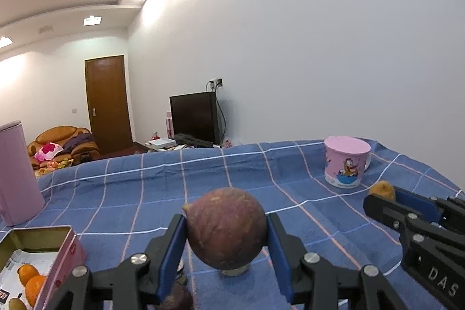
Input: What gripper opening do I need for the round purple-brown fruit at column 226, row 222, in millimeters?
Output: 42 mm
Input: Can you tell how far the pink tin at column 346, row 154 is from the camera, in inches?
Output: 13.3 in
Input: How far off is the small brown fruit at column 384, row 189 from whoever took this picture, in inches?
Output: 4.9 in
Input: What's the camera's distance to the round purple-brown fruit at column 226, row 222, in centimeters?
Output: 9.8 cm
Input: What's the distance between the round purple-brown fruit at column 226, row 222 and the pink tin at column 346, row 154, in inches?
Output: 13.1 in
